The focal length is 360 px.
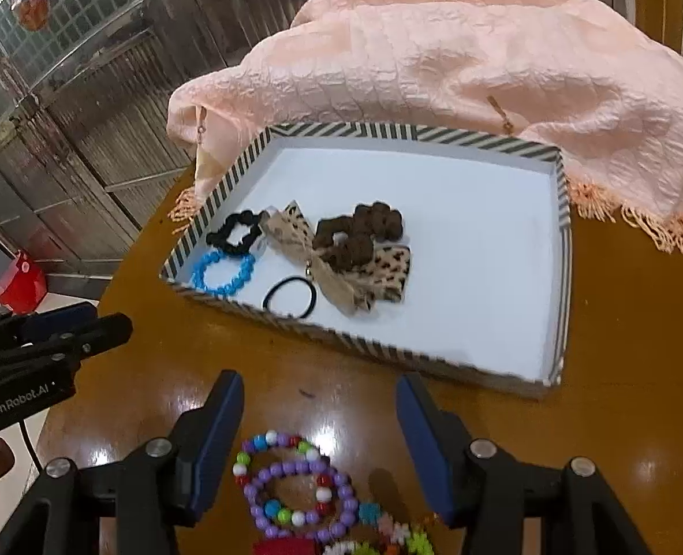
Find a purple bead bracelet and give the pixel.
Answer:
(301, 494)

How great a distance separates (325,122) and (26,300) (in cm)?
256.7

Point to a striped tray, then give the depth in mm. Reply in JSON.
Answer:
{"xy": [366, 347], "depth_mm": 227}

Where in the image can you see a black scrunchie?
(234, 231)

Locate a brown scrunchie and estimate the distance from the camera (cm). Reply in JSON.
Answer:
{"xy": [359, 234], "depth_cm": 28.1}

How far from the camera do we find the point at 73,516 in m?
0.04

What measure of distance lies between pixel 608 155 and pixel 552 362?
22.9 cm

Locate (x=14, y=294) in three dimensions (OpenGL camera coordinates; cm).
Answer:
(-223.8, -9.9, -164.7)

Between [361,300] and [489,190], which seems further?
[489,190]

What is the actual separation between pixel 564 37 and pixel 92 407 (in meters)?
0.62

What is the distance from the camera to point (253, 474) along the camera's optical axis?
0.688 ft

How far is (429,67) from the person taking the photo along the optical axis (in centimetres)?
31.5

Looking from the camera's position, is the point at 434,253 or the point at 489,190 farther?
the point at 489,190

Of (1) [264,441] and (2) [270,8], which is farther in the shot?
(2) [270,8]

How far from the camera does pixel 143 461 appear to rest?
6.4 cm

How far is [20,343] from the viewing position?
0.480ft

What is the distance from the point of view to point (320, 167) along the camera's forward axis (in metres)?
0.38

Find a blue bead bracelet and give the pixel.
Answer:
(223,272)

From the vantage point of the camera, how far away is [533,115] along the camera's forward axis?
302 millimetres

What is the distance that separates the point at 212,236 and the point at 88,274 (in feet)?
6.56

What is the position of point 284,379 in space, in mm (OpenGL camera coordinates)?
(-41, -75, -251)

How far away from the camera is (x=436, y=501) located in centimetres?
6.8

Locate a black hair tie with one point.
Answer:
(288, 297)
